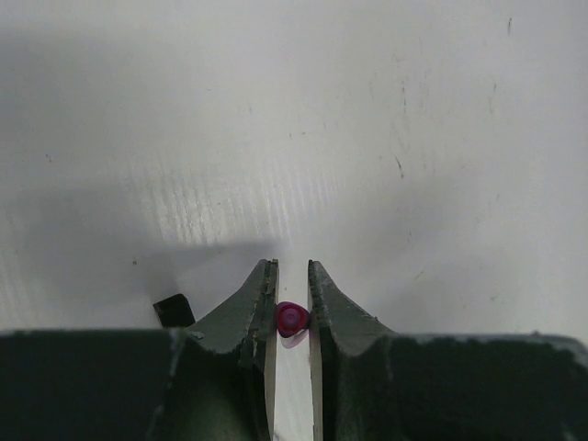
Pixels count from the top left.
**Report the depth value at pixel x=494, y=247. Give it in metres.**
Somewhere near 0.266 m.

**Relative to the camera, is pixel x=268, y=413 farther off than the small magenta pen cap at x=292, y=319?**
no

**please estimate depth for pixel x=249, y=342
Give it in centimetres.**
Estimated at 6.7 cm.

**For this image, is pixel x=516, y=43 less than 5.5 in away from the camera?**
no

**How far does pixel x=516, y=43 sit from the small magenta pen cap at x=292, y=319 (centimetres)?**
Just about 26.9 cm.

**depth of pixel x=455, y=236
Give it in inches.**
9.4 in or so.

